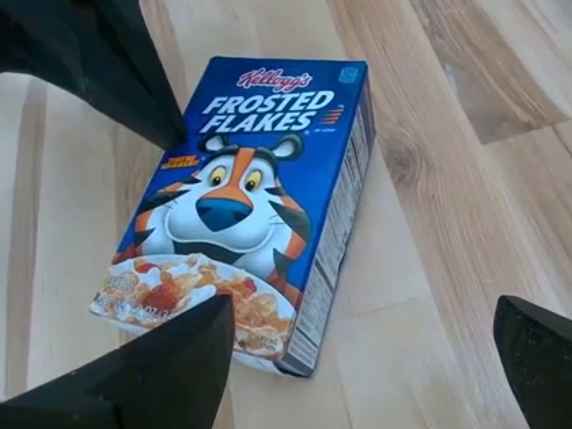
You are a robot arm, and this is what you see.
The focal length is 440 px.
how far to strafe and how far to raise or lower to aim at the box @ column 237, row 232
Left: 4 cm, up: 1 cm.
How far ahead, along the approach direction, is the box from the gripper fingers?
4 cm.
